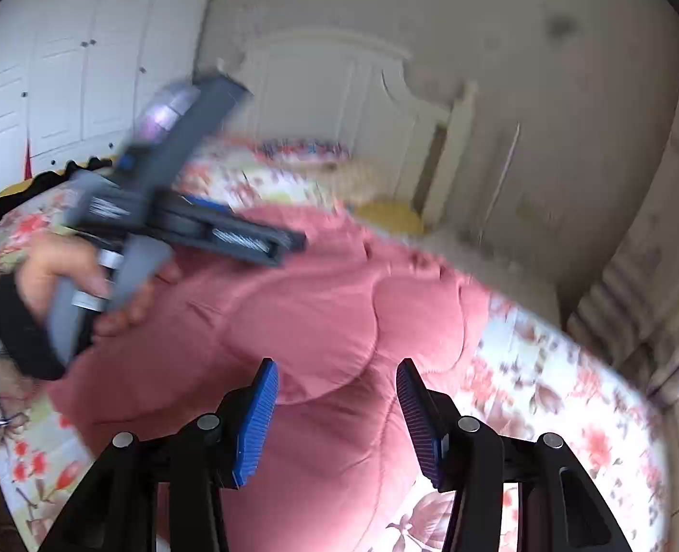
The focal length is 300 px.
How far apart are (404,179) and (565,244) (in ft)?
2.28

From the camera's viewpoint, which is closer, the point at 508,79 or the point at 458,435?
the point at 458,435

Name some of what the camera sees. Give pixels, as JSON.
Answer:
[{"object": "garment", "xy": [311, 323]}]

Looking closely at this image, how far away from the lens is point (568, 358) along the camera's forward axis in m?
0.34

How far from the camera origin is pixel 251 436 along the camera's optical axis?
0.252 ft

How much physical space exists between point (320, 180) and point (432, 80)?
2.006 feet

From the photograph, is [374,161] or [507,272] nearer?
[507,272]

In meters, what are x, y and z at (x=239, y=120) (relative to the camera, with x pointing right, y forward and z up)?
(-0.593, 1.542, 0.952)

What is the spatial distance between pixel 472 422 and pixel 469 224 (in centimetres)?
112.1

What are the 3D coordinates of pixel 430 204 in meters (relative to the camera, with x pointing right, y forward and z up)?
(0.357, 1.103, 0.282)

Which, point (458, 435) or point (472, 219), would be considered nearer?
point (458, 435)

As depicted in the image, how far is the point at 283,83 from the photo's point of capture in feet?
4.20

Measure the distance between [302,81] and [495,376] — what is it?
1.46 meters

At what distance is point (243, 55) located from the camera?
1347mm

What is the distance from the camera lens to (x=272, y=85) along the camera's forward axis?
1.32 metres

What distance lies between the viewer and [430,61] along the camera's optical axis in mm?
889

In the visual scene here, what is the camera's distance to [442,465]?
67 millimetres

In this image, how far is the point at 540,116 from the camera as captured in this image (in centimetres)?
75.0
